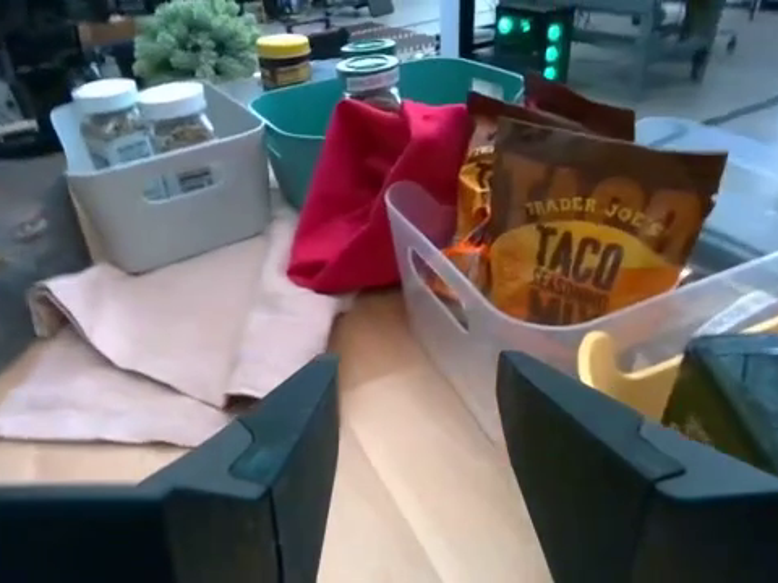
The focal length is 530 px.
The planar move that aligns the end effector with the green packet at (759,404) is 9.5 centimetres right and 2.1 centimetres down.
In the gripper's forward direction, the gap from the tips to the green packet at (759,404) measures 2.4 centimetres.
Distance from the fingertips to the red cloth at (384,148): 24.4 centimetres.
